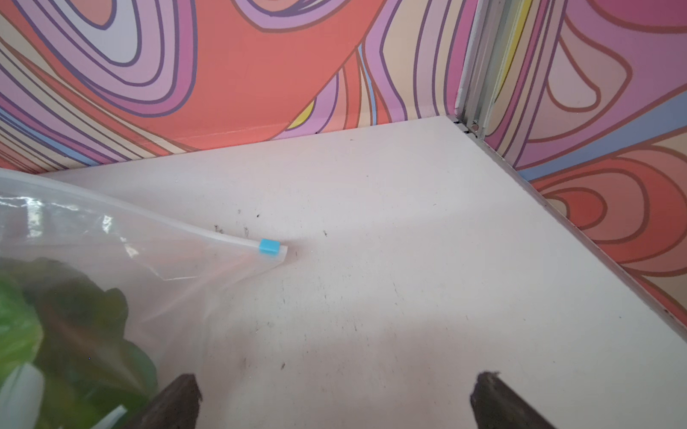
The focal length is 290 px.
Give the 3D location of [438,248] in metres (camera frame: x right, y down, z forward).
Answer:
(0.079, 0.027, 0.242)

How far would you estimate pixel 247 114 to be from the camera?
402 millimetres

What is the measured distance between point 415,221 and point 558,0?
0.263m

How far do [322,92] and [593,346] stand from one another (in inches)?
14.74

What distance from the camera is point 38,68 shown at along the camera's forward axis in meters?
0.329

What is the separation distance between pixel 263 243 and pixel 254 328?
73 mm

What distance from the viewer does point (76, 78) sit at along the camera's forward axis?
1.119ft

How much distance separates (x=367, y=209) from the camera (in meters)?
0.280

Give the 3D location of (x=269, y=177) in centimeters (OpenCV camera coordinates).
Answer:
(-8.5, -3.8, 32.5)

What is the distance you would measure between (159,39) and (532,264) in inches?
17.38

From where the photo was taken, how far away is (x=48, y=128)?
0.363m

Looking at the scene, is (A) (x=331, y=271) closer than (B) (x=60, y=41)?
Yes

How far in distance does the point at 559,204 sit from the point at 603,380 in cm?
22.2

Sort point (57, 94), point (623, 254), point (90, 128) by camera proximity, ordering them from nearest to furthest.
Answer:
point (623, 254) → point (57, 94) → point (90, 128)

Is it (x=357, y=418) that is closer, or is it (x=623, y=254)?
(x=357, y=418)

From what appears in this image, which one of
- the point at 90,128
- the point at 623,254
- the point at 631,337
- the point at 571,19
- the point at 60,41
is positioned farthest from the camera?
the point at 90,128

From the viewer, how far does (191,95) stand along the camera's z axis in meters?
0.375

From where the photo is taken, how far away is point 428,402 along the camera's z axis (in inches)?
6.30

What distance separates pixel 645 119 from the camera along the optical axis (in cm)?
24.5

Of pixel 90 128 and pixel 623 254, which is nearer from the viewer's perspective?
pixel 623 254

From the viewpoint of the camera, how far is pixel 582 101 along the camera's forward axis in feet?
0.967

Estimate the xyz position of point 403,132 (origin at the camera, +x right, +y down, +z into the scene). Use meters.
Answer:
(0.078, -0.102, 0.387)

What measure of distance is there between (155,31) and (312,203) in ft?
0.873
